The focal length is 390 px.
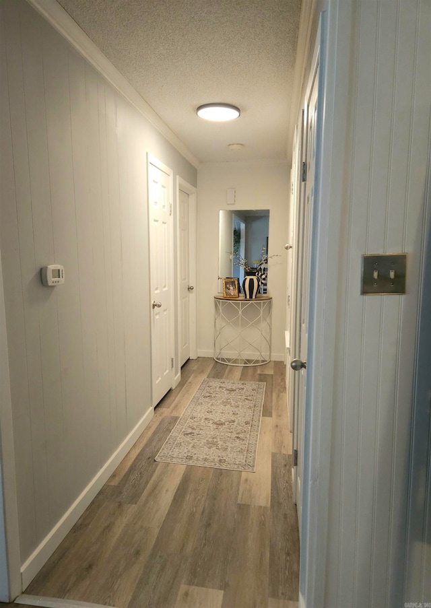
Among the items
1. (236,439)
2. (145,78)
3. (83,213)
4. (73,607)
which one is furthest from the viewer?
(236,439)

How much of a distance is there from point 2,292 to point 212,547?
1.42 metres

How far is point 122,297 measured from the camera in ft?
8.23

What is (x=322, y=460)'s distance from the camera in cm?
112

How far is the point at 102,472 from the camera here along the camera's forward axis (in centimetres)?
223

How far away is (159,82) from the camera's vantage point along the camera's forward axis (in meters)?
2.42

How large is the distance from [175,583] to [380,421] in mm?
1126

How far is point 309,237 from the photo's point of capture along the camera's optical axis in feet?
5.05

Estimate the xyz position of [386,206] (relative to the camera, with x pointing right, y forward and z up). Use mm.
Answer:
(448, 1016, 255)

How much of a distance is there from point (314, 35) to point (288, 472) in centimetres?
226

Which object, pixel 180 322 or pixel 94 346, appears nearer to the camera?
pixel 94 346

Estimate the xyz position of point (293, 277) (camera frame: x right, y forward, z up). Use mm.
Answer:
(541, 2676, 186)

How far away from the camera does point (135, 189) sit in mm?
2707

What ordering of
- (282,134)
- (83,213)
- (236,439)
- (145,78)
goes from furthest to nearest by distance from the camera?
1. (282,134)
2. (236,439)
3. (145,78)
4. (83,213)

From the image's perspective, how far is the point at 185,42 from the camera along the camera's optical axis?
6.43ft

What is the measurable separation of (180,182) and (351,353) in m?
3.29

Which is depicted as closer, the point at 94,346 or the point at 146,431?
the point at 94,346

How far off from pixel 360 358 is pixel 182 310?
351 centimetres

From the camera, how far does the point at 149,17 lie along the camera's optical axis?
1757mm

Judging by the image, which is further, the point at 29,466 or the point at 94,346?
the point at 94,346

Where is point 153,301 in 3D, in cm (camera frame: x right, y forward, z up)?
(-51, 320, 2)

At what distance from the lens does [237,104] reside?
2.79 metres

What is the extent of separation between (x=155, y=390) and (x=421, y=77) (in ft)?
9.36
